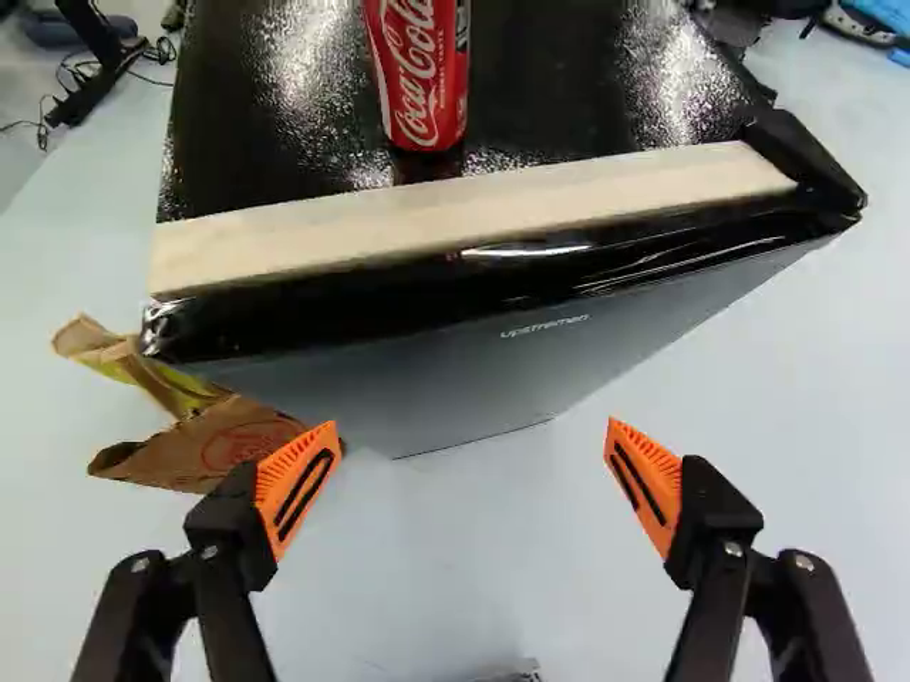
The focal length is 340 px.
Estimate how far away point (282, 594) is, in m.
0.79
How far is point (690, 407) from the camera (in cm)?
101.6
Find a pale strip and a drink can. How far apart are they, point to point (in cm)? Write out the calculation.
Pale strip: at (469, 206), depth ≈ 21.8 cm
Drink can: at (425, 85), depth ≈ 20.1 cm
Offset across the image ≈ 7.0 cm
Depth offset = 21.8 - 20.1 = 1.7 cm
Straight-line distance = √(offset across the image² + depth offset²) = √(7.0² + 1.7²) = 7.2 cm
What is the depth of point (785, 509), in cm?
92.8
